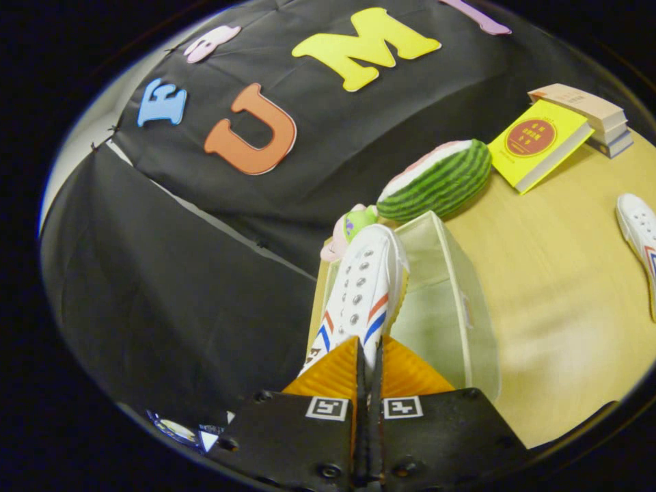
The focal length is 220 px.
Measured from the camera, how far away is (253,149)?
0.640 meters

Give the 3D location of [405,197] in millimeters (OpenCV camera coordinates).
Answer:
(149, -111, 402)

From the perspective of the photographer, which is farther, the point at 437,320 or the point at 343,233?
the point at 343,233

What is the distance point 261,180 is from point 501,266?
2.459 ft

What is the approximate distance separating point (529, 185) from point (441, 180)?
19.3 cm

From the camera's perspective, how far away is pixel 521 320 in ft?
0.659

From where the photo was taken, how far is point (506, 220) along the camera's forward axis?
1.015 ft

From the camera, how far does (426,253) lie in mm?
291

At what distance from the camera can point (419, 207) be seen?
40.6cm

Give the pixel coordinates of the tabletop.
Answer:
[559,301]

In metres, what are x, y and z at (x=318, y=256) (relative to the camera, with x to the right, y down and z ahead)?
(-0.041, 0.053, 0.964)

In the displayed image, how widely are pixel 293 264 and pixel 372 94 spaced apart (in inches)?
33.89

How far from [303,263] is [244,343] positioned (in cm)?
49.4

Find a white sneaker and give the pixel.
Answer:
(362, 286)

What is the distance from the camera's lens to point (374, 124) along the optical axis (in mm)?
535

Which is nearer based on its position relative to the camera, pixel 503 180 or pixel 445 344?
pixel 445 344

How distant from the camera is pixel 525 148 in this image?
0.263 m

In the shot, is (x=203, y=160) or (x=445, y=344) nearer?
(x=445, y=344)

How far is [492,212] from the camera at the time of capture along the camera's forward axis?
34.6 centimetres
